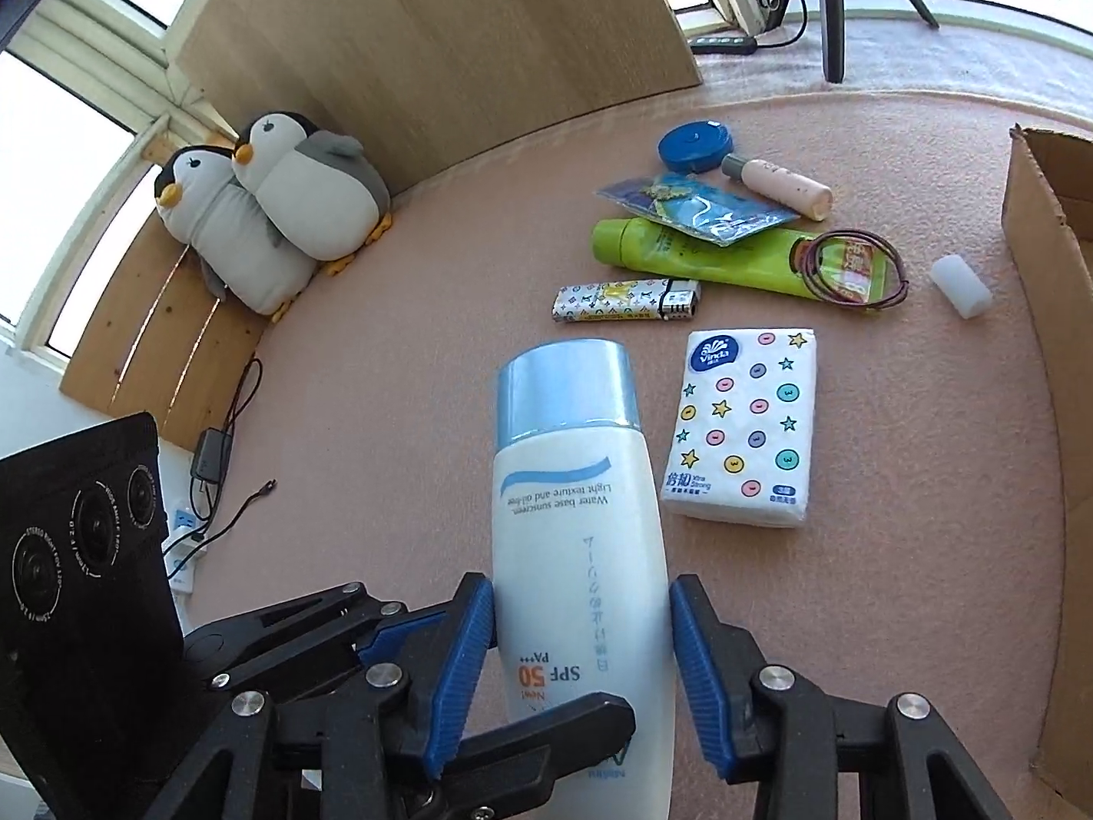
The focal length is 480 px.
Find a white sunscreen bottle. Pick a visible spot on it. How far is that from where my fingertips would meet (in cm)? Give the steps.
Where the fingertips would meet: pixel (582, 594), depth ≈ 12.9 cm
White sunscreen bottle: pixel (577, 556), depth ≈ 11.5 cm
Ahead = object depth − fingertip depth = 11.5 − 12.9 = -1.4 cm
Right of the fingertips ≈ -0.1 cm
Down from the fingertips ≈ -1.4 cm
Straight-line distance = √(ahead² + right² + down²) = √((-1.4)² + (-0.1)² + (-1.4)²) = 2.0 cm
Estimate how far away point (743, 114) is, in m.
0.26
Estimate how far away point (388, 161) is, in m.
0.44
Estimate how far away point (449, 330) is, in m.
0.32
